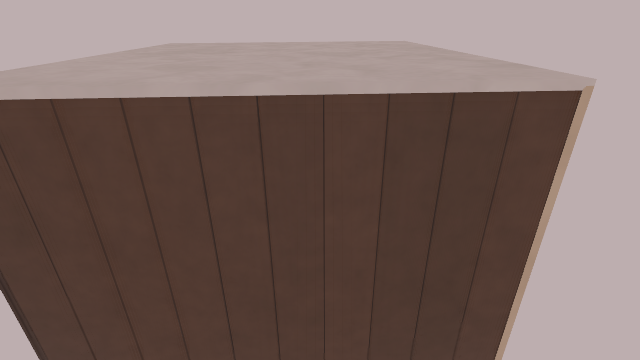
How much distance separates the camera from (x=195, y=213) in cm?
173.9

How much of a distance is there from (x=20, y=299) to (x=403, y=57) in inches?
114.35

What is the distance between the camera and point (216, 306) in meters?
2.02

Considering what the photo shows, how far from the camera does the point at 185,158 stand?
5.270 ft

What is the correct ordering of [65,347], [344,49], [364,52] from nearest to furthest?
[65,347]
[364,52]
[344,49]

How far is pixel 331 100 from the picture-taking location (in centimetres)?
151.5

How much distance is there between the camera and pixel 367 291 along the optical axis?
79.56 inches

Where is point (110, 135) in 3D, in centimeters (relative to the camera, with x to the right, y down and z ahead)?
(-97.0, -20.6, 154.3)

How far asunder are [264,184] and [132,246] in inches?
32.42

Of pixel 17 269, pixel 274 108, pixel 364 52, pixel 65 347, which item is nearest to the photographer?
pixel 274 108

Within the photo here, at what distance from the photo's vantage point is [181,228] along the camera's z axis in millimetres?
1775

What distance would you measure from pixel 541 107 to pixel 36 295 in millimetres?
2893

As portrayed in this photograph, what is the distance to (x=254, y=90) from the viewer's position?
1.48m

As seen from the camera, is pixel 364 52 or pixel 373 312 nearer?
pixel 373 312

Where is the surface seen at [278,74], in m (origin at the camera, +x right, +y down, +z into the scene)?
(-0.216, -0.548, 1.731)

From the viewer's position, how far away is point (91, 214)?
1717mm

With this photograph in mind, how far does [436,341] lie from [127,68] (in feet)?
8.63

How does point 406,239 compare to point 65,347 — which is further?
point 65,347

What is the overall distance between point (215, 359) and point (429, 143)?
76.53 inches

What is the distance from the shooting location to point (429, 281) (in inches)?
79.00

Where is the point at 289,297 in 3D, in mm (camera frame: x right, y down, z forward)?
(-185, 711, 2016)

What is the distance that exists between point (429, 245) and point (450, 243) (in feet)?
0.39

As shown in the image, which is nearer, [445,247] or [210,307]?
[445,247]
